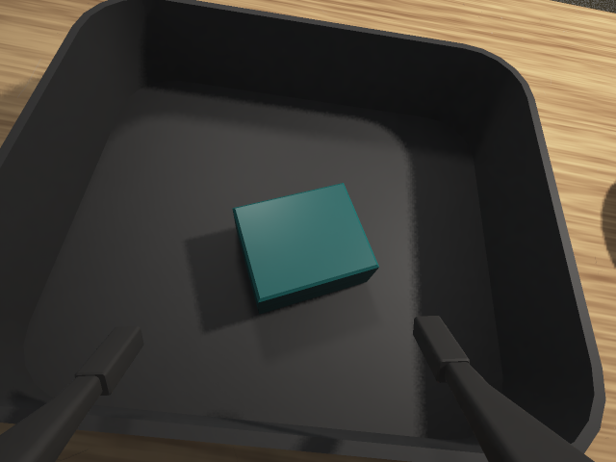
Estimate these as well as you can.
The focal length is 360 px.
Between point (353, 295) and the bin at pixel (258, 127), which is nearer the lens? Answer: Point (353, 295).
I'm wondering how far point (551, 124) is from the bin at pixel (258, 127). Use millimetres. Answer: 240 millimetres.
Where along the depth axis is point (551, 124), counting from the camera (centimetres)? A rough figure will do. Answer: 29 centimetres.
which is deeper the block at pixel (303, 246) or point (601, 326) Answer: Point (601, 326).
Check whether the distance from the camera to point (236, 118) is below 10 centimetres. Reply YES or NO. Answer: NO.
